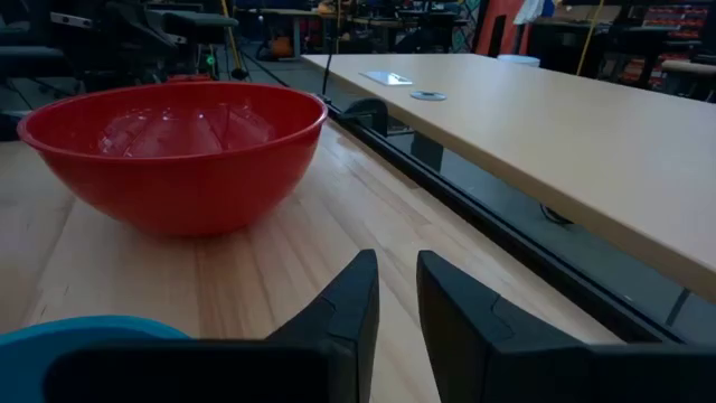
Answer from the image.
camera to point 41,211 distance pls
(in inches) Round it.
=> 15 in
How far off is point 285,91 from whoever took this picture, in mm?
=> 431 mm
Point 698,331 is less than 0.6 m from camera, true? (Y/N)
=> Y
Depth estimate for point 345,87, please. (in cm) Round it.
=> 88 cm
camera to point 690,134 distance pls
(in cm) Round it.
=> 60 cm
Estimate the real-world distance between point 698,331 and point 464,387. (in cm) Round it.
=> 32 cm
